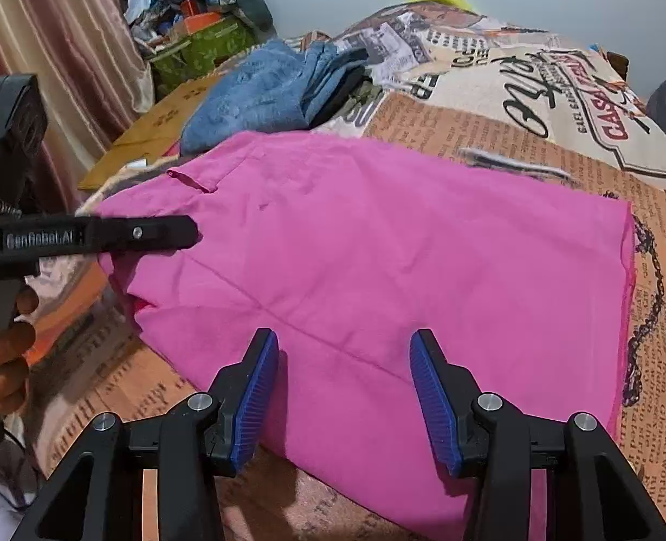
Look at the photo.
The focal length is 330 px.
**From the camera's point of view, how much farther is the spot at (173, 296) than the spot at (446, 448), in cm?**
7.6 centimetres

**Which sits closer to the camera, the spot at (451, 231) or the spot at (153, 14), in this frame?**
The spot at (451, 231)

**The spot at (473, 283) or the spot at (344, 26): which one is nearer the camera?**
The spot at (473, 283)

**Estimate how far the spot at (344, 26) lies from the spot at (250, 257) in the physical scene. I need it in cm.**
170.2 centimetres

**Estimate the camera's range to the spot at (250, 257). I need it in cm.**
15.9 centimetres

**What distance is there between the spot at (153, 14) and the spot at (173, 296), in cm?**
200.3 centimetres

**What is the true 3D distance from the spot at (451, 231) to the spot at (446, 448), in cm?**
11.5 centimetres

